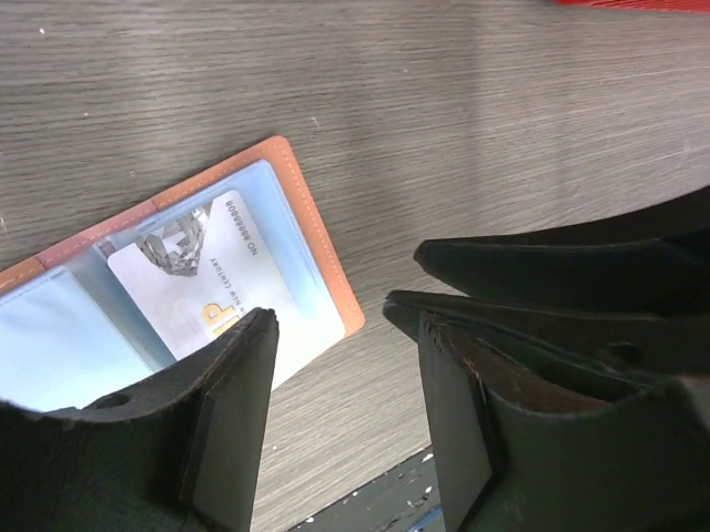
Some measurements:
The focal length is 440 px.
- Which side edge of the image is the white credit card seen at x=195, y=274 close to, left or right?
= left
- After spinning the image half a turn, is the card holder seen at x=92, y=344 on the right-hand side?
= yes
